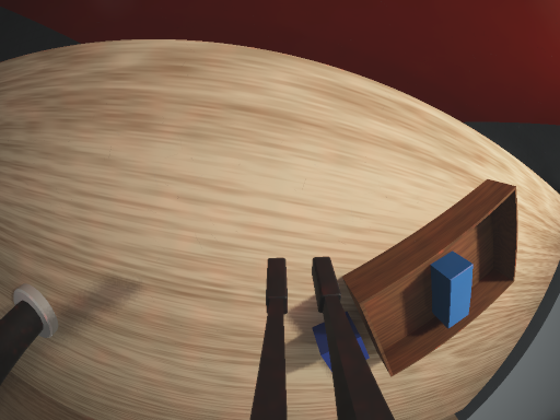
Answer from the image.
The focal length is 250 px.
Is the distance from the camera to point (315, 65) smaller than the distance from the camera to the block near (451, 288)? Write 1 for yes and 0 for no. 1
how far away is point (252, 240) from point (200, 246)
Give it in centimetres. about 4.9 centimetres
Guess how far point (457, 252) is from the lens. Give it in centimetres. about 25.3 centimetres
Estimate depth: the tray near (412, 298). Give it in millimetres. about 263 millimetres
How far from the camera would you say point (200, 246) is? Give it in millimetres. about 220 millimetres
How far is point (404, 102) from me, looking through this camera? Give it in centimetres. about 20.2 centimetres
